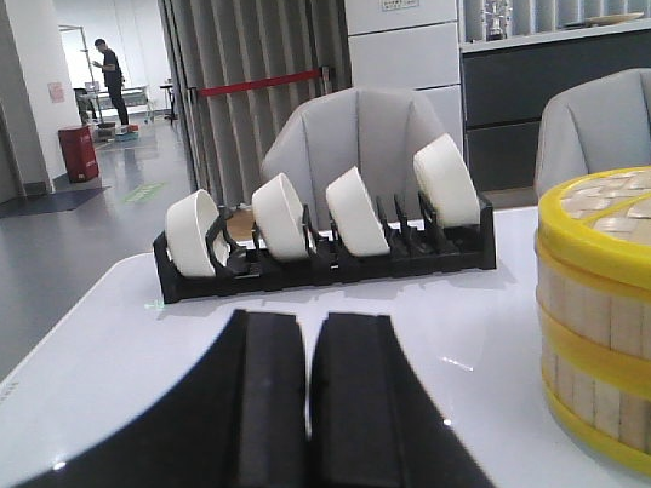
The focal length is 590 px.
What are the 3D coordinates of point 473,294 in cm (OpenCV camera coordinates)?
(15.9, 5.4, 64.7)

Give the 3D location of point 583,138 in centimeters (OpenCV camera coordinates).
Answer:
(45.6, -18.7, 106.4)

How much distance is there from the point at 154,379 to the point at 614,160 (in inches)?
34.38

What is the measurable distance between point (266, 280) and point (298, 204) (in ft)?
0.402

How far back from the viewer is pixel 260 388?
0.301ft

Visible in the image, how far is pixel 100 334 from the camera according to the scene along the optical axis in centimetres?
66.4

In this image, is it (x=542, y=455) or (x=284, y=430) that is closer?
(x=284, y=430)

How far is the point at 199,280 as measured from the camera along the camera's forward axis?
2.371ft

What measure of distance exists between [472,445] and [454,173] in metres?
0.353

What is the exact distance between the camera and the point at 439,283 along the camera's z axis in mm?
686

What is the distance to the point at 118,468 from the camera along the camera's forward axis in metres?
0.070

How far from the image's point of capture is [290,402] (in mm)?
90

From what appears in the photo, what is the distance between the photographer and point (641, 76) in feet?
3.617

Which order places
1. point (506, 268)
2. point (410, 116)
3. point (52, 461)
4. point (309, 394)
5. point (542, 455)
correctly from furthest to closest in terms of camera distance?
point (410, 116)
point (506, 268)
point (52, 461)
point (542, 455)
point (309, 394)

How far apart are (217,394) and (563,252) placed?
1.115 ft

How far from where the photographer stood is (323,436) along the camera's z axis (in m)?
0.084

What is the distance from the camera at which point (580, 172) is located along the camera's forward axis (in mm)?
1033

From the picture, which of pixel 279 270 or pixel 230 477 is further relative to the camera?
pixel 279 270

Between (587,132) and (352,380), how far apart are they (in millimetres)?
1098

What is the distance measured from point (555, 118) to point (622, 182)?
71.7cm

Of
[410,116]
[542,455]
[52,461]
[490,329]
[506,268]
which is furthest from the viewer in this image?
[410,116]

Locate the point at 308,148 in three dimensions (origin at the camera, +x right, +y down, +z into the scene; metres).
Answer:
(-0.047, -0.266, 1.638)

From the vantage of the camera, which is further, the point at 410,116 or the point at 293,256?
the point at 410,116
